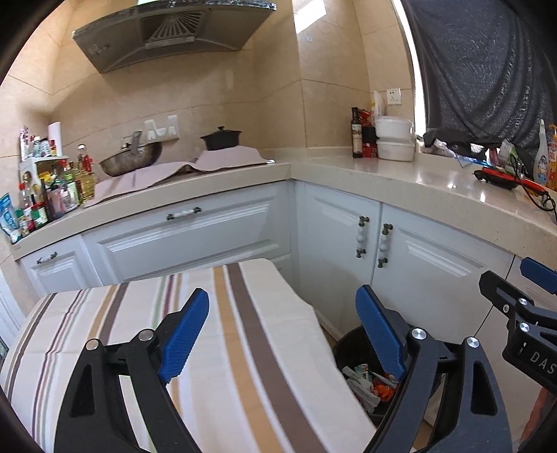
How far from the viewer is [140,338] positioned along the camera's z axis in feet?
0.220

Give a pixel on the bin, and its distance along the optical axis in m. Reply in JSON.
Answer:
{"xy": [352, 352], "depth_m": 0.468}

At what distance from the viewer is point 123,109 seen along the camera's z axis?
0.777m

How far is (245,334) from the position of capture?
0.958 feet

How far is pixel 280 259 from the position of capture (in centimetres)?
90.0

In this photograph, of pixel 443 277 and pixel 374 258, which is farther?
pixel 374 258

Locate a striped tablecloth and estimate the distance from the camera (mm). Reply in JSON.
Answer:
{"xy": [203, 360], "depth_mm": 244}

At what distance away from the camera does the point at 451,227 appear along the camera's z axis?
0.317 m

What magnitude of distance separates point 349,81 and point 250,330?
111.4 centimetres

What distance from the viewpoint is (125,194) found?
1.814 feet

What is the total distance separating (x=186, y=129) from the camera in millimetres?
1003

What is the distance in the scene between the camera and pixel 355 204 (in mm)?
550

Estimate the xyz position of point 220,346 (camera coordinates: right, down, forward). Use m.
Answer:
(-0.089, 0.162, 0.270)

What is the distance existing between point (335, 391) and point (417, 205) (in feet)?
1.159

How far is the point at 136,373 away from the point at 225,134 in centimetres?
96.3

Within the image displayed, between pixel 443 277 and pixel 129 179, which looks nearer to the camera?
pixel 443 277

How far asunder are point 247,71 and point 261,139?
473mm

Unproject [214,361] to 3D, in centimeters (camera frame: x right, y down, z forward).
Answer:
(-9.2, 17.4, 24.5)
